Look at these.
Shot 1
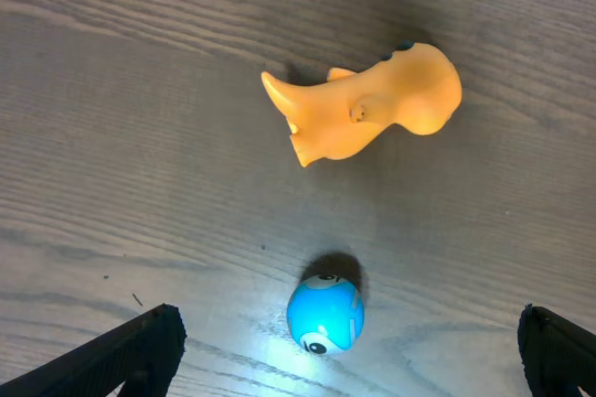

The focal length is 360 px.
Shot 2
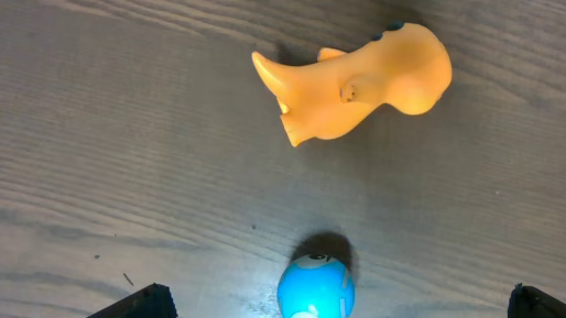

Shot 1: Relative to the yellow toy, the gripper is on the left.
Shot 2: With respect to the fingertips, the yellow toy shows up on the right side of the frame.
